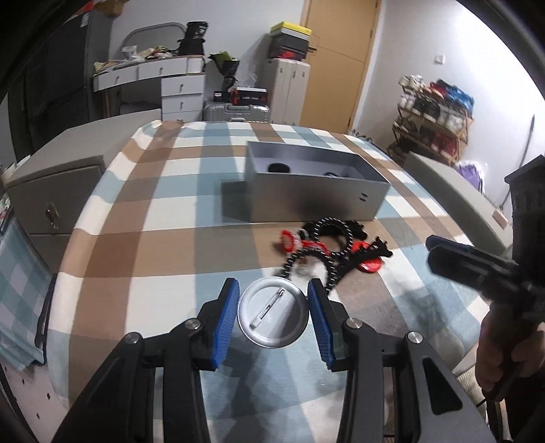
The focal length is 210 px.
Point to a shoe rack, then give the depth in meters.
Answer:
[433,116], 1.016 meters

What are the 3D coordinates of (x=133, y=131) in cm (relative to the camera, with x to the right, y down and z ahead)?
(-30.0, -21.8, 33.8)

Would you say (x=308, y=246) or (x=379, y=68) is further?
(x=379, y=68)

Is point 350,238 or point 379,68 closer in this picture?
point 350,238

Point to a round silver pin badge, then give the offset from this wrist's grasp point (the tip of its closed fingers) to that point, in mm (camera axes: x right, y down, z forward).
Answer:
[273, 312], offset (1, 10, -18)

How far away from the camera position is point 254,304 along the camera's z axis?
4.43 inches

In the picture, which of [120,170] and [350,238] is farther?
[120,170]

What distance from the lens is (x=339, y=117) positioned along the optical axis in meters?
2.185

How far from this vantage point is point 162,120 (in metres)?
1.348

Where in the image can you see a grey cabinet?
(51, 204)

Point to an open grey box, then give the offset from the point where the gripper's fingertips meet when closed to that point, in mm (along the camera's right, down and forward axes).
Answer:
[317, 189], offset (49, -83, 97)

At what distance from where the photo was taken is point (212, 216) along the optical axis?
0.240 meters

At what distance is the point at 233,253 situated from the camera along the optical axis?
0.206 meters

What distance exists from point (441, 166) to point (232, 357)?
82.6cm

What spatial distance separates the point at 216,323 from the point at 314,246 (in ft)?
0.457

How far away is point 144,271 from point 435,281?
343mm

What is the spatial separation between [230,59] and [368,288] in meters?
1.925

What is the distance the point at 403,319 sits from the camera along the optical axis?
171 mm

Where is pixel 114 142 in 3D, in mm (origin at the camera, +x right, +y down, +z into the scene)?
(-293, -166, 279)

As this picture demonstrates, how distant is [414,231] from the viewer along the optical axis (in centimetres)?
28.9

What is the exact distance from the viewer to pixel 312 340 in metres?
0.151
